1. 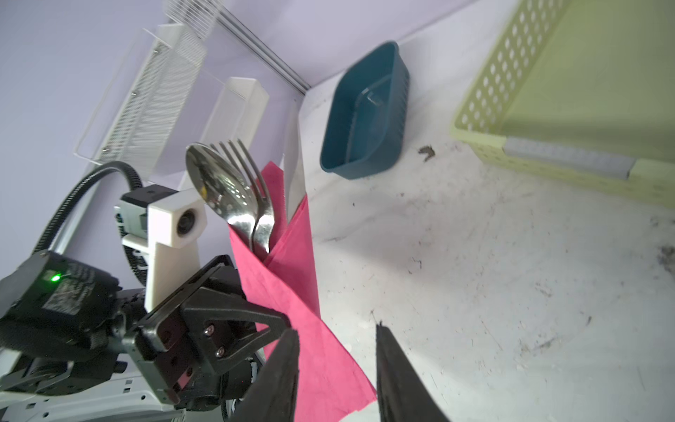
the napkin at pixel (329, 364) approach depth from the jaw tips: 3.6 cm
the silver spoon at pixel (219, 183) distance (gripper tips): 11.3 cm
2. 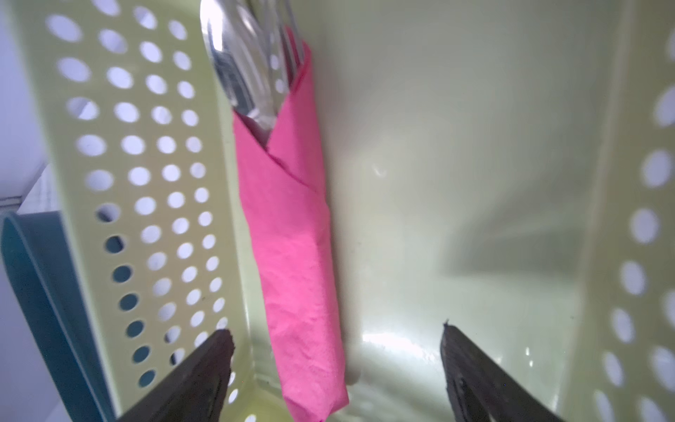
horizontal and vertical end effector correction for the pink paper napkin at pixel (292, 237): 1.9 cm left, 2.1 cm up
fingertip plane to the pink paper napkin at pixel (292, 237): 3.6 cm
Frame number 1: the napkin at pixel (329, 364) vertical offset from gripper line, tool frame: 7.5 cm down
